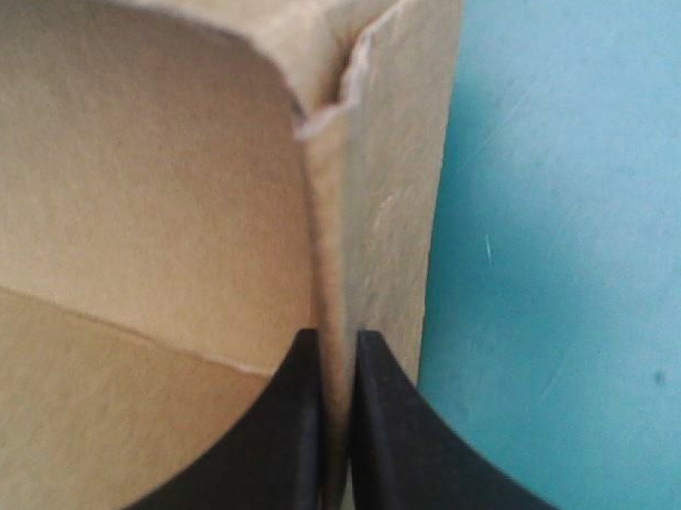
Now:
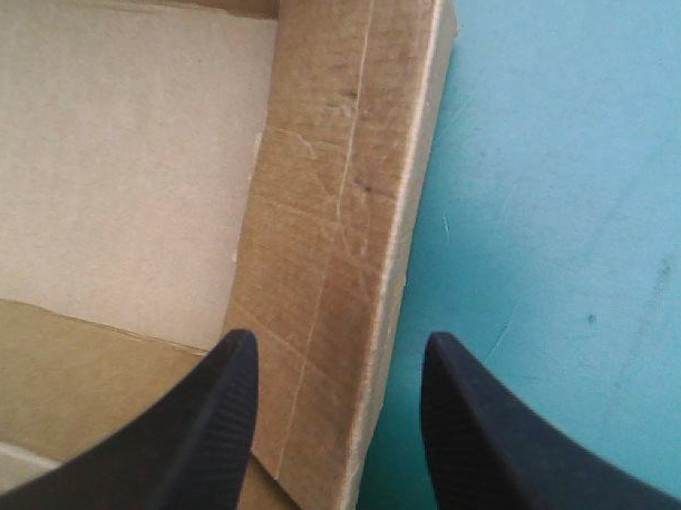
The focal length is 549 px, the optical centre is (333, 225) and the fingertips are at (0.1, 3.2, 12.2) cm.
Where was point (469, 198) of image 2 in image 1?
[518, 217]
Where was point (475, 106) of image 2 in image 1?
[533, 103]
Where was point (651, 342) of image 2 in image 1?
out of view
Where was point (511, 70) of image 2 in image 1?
[581, 57]
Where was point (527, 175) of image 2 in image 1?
[592, 194]
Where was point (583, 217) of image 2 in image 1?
[658, 252]
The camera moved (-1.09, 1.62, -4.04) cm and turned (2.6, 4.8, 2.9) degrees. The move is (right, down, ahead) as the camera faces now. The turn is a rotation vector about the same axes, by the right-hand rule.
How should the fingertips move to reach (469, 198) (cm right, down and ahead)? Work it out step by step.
Match in image 1: (518, 217)
Lens distortion: small
Without the rotation = (518, 217) rotated by (-2.6, -4.8, -2.9) degrees = (468, 234)
Disparity in y = 234 - 198 = 36 px
Pixels from centre = 234 - 225 = 9 px
Depth = (focal length · move down - pixels from centre · move ahead) / disparity = (549 · 1.62 - 9 · (-4.04)) / 36 = (889.38 - (-36.36)) / 36 = 925.74 / 36 = 25.7 cm
Right of the camera = (x - centre x) · depth / focal length = (469 - 333) · 25.7 / 549 = 6.4 cm
Down from the camera = (y - centre y) · depth / focal length = (198 - 225) · 25.7 / 549 = -1.3 cm
From the fingertips = (right, down, depth) - fingertips = (6.4, -1.3, 25.7) - (0.1, 3.2, 12.2) = (6.3, -4.5, 13.5) cm
Would closing now pinch that exact spot? no
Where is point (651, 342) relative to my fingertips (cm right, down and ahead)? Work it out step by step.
Match in image 1: out of view, so can't triangulate
Estimated depth ≈ 23.9 cm
Right of the camera ≈ 13.7 cm
Down from the camera ≈ 5.0 cm
From the fingertips = (right, down, depth) - fingertips = (13.7, 5.0, 23.9) - (0.1, 3.2, 12.2) = (13.6, 1.8, 11.7) cm
Would closing now pinch that exact spot? no
